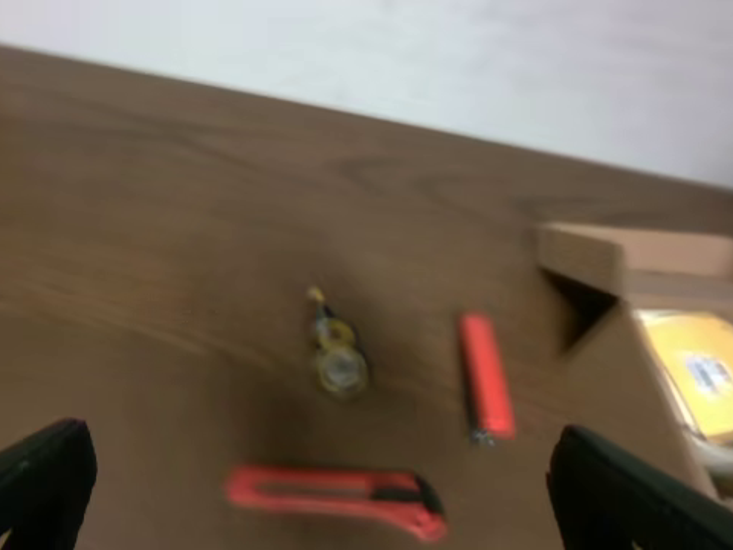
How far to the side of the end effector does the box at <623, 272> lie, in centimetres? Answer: right by 21.4
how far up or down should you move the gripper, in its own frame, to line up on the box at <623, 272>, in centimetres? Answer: down by 7.8
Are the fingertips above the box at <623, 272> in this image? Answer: no
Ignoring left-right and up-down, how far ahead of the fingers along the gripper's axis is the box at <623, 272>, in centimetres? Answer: 24.3
